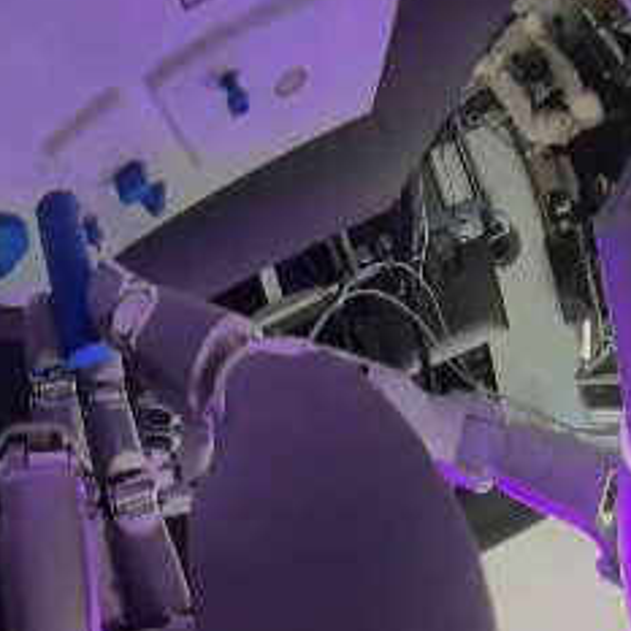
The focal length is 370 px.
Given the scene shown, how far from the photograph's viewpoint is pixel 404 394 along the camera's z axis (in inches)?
17.31

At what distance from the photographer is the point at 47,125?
0.509 ft

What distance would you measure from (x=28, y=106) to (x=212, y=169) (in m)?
0.173

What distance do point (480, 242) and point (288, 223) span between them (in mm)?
1291

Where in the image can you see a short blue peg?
[66, 266]

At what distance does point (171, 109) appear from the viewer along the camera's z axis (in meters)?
0.206

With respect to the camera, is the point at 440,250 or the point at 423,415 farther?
the point at 440,250

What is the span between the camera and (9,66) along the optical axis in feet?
0.368

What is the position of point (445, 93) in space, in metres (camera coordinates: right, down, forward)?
(0.153, -0.198, 0.392)

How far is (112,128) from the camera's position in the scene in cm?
19.0

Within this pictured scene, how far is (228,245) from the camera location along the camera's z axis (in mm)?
512

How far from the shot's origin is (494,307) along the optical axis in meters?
1.548

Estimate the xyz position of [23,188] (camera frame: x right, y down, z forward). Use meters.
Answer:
(-0.176, -0.076, 0.178)

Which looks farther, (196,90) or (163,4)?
(196,90)

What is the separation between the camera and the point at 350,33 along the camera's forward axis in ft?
0.772

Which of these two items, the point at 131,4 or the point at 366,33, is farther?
the point at 366,33

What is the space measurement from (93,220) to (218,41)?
146mm

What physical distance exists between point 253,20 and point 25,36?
114 mm
